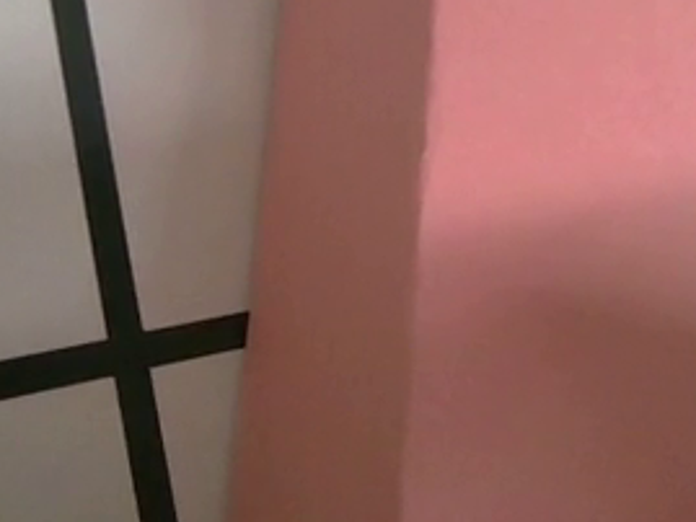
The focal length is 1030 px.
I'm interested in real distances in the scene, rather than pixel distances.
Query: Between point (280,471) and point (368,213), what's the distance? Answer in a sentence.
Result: The segment joining point (280,471) and point (368,213) has a length of 28mm.
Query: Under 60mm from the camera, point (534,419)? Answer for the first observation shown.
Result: No
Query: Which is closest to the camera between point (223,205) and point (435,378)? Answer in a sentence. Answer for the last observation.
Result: Between point (223,205) and point (435,378), the one that comes first in depth is point (435,378).
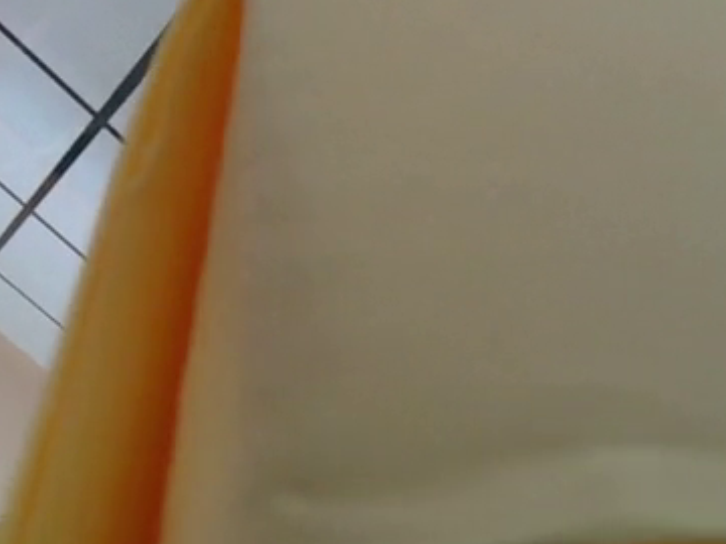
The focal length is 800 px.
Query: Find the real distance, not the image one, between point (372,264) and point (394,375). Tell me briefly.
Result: Point (372,264) and point (394,375) are 10mm apart.
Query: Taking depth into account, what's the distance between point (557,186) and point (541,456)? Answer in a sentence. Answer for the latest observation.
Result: The vector from point (557,186) to point (541,456) has a length of 24mm.
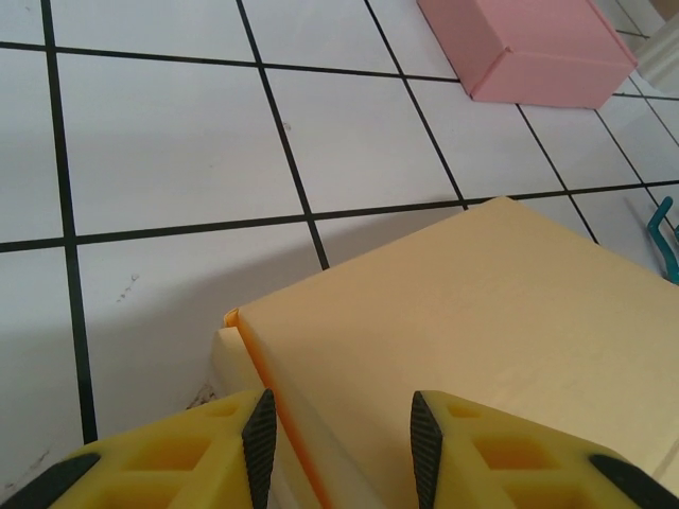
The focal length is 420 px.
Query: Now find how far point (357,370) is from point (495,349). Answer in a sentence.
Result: In the real scene, point (495,349) and point (357,370) are separated by 47mm, point to point.
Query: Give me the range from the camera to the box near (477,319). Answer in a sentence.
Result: From the look of it, the box near (477,319) is 140mm from the camera.
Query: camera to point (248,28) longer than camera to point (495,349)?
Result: Yes
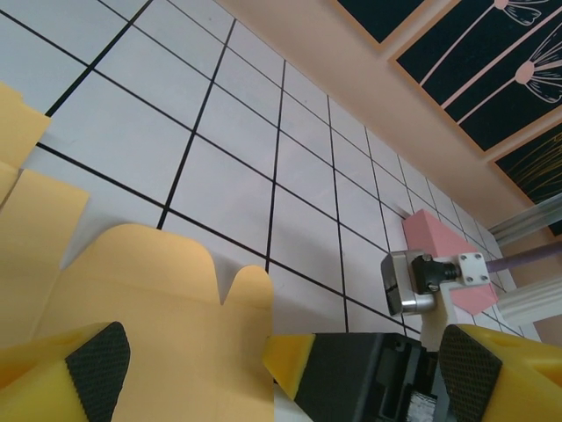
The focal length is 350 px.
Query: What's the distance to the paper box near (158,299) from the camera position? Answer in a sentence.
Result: The estimated depth of the paper box near (158,299) from the camera is 219mm.
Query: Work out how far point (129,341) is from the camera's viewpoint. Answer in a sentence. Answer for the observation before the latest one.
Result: The distance between the camera and point (129,341) comes out to 150mm.
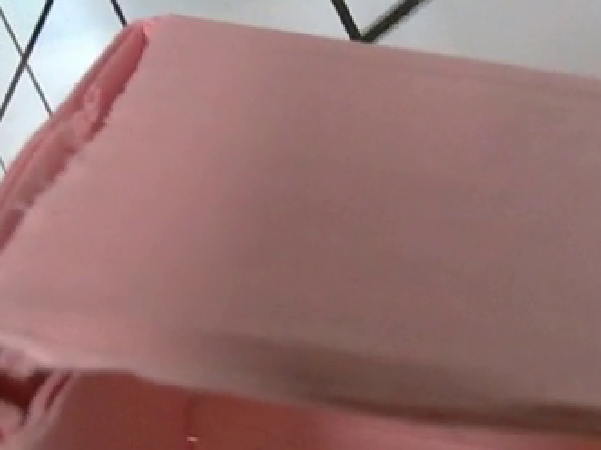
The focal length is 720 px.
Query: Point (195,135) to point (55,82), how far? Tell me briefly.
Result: Straight-line distance, point (195,135) to point (55,82): 281mm.
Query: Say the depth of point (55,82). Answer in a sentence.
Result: From the look of it, point (55,82) is 331mm from the camera.
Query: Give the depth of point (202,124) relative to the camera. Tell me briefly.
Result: The range from the camera to point (202,124) is 76mm.
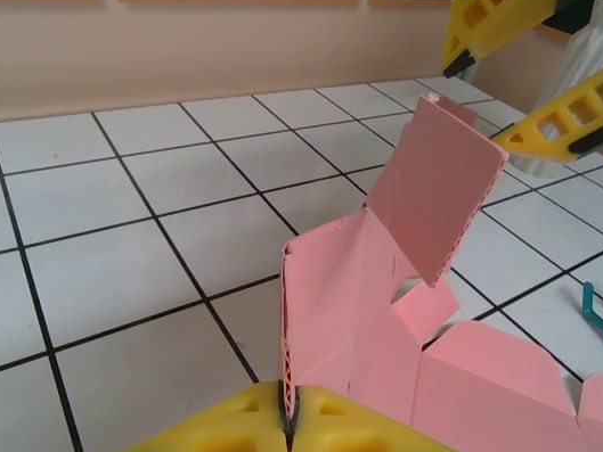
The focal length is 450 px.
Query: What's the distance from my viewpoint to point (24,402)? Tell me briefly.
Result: Point (24,402) is at a depth of 229mm.
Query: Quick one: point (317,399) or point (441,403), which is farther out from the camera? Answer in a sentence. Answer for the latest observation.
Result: Between point (441,403) and point (317,399), the more distant from the lens is point (441,403).
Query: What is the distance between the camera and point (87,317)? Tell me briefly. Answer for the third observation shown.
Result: The z-distance from the camera to point (87,317) is 148mm.
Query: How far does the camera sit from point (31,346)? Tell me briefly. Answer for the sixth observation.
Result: Along the camera's viewing axis, point (31,346) is 256mm out.
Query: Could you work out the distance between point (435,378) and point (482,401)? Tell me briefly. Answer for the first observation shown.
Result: The Euclidean distance from point (435,378) to point (482,401) measures 5mm.
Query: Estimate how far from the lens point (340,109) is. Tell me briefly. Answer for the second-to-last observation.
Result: The distance from the camera to point (340,109) is 81mm.
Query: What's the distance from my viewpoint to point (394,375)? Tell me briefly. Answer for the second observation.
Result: The camera depth at point (394,375) is 64mm.
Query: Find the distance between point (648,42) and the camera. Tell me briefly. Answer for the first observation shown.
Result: The camera sees point (648,42) at a depth of 100mm.
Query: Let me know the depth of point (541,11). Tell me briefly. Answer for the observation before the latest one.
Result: The distance from the camera to point (541,11) is 144mm.
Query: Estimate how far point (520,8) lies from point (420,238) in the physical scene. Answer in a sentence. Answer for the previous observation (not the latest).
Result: The direct distance between point (420,238) and point (520,8) works out to 99mm.
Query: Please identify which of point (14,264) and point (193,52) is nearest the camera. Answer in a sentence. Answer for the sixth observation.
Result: In the depth comparison of point (14,264) and point (193,52), the closer one is point (14,264).
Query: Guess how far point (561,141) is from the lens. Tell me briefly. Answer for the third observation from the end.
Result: The z-distance from the camera to point (561,141) is 719mm.
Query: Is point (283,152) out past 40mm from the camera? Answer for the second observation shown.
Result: Yes
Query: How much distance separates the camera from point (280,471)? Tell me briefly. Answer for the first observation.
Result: The camera is separated from point (280,471) by 104mm.
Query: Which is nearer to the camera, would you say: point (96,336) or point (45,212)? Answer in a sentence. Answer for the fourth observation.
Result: Between point (96,336) and point (45,212), the one closer to the camera is point (96,336).
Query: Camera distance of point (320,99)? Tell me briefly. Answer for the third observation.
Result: The z-distance from the camera to point (320,99) is 242mm.
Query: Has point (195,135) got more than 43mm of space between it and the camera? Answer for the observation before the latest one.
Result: Yes
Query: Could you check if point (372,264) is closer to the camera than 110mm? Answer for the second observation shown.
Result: Yes
